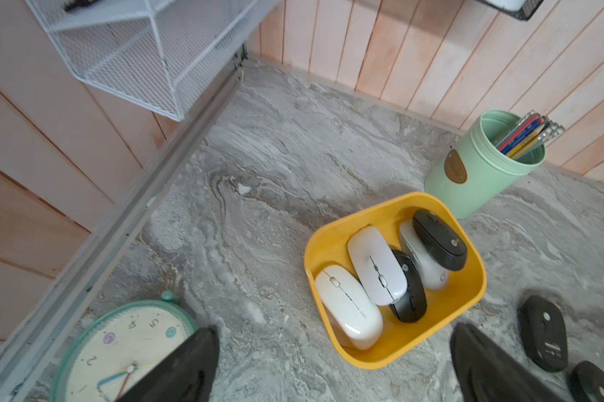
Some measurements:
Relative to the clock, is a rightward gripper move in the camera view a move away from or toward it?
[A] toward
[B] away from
[B] away from
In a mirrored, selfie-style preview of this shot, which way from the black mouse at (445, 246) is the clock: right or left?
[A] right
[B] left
[A] right
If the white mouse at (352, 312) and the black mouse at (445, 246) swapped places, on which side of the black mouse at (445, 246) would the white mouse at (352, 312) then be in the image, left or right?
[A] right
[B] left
[A] right
